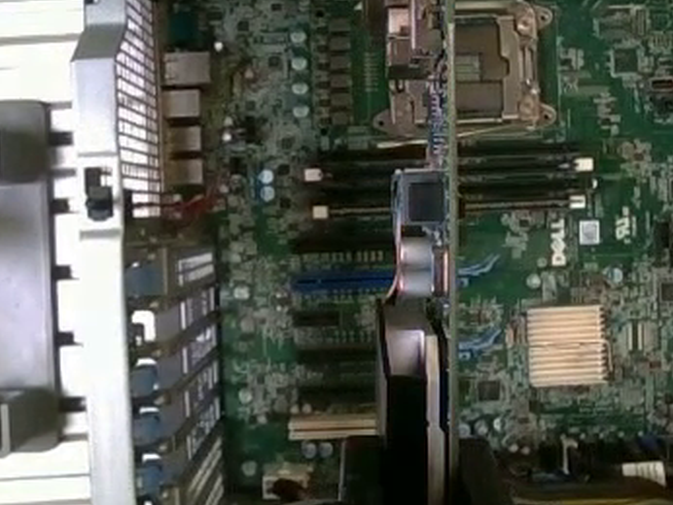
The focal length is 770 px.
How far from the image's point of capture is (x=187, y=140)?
0.413 metres

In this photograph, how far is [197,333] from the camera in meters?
0.385

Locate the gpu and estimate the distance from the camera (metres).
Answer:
[423,317], 0.160 metres

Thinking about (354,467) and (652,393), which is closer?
(354,467)

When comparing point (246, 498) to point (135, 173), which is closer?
point (135, 173)

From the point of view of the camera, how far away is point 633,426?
0.433m

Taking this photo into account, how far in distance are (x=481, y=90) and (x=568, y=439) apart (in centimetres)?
20.3

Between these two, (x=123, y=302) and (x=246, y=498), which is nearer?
(x=123, y=302)

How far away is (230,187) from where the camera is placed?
428mm

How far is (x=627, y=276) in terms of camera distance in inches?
16.90

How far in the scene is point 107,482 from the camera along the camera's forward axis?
0.289m

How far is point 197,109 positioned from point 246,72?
3.9 cm

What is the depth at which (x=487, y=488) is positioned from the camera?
13.2cm

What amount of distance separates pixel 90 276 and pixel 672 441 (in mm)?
331

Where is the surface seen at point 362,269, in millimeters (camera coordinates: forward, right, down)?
(429, 15, 9)

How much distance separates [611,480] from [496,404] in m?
0.077

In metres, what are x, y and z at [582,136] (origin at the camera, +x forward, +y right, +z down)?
(0.425, 0.138, -0.065)

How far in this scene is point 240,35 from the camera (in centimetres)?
42.6
